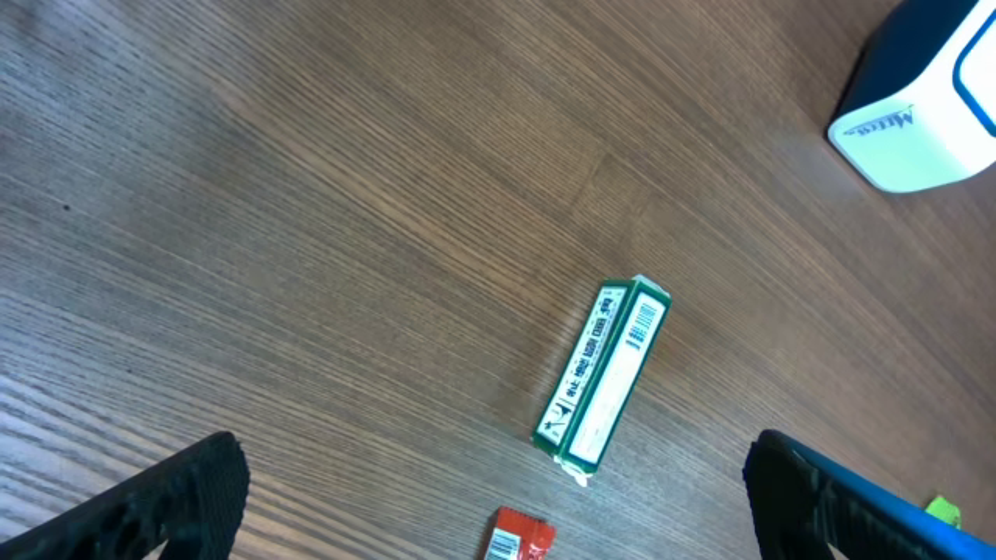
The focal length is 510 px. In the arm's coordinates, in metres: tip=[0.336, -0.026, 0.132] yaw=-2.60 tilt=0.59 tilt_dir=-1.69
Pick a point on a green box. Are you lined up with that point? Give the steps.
Green box: at (579, 420)
Spot straight below the gripper: (374, 353)
Error right in the picture ≈ 0.089 m
Error up in the picture ≈ -0.032 m
Picture right, in the arm's axes = (cos(yaw), sin(yaw)) = (cos(-2.60), sin(-2.60)) = (-0.857, -0.516)
Picture up, in the arm's axes = (-sin(yaw), cos(yaw)) = (0.516, -0.857)
Move = error right * picture right + error up * picture up = 0.089 * (-0.857, -0.516) + (-0.032) * (0.516, -0.857) = (-0.093, -0.018) m
Target = tip + move = (0.336, -0.026) + (-0.093, -0.018) = (0.243, -0.044) m
Length of the move = sqrt((-0.093)^2 + (-0.018)^2) = 0.095 m
Lined up (within 0.02 m)? 0.095 >= 0.02, so no
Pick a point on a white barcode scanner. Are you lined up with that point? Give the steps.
White barcode scanner: at (911, 131)
Spot straight below the gripper: (374, 353)
Error right in the picture ≈ 0.316 m
Error up in the picture ≈ 0.129 m
Picture right, in the arm's axes = (cos(yaw), sin(yaw)) = (cos(-2.60), sin(-2.60)) = (-0.857, -0.516)
Picture up, in the arm's axes = (-sin(yaw), cos(yaw)) = (0.516, -0.857)
Move = error right * picture right + error up * picture up = 0.316 * (-0.857, -0.516) + 0.129 * (0.516, -0.857) = (-0.204, -0.274) m
Target = tip + move = (0.336, -0.026) + (-0.204, -0.274) = (0.132, -0.300) m
Length of the move = sqrt((-0.204)^2 + (-0.274)^2) = 0.342 m
Lined up (within 0.02 m)? 0.342 >= 0.02, so no
